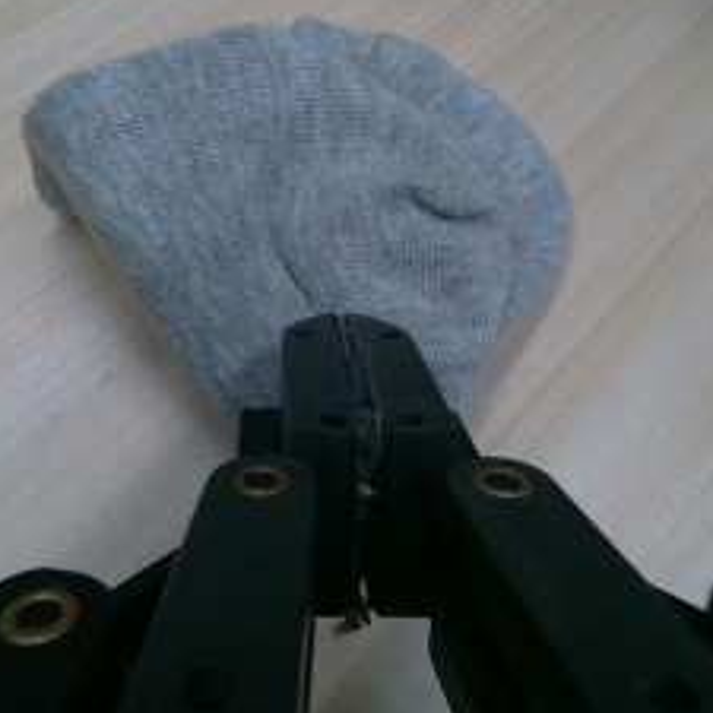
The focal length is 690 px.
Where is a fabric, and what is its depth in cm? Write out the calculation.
Position in the image: (308, 201)
Endpoints: (188, 42), (471, 392)
Size in the image = sqrt((471 - 188)**2 + (392 - 42)**2) = 450 px
Actual size ~ 6.7 cm
Distance from the camera = focal length * actual size / size in the image = 690 * 6.7 / 450 = 10.3 cm
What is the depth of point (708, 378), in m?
0.12
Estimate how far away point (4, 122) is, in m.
0.14
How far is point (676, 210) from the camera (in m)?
0.14
